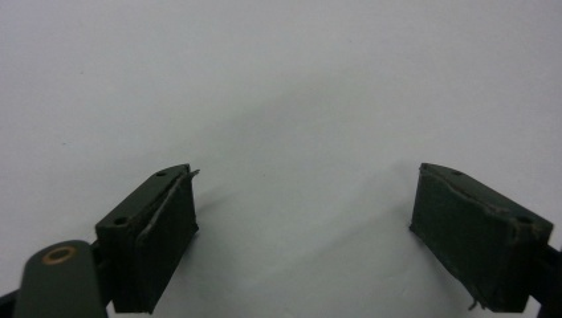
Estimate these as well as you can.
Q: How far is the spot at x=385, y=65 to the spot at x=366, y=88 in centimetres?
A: 1.9 cm.
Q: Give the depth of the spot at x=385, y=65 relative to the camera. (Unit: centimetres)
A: 14.1 cm.
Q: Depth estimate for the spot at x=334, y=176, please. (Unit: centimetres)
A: 11.2 cm.
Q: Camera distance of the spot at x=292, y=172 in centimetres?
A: 11.3 cm.
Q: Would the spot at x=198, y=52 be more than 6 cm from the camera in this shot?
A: Yes.
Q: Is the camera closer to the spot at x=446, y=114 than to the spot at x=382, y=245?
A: No.
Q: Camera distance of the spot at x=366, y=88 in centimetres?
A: 13.4 cm.
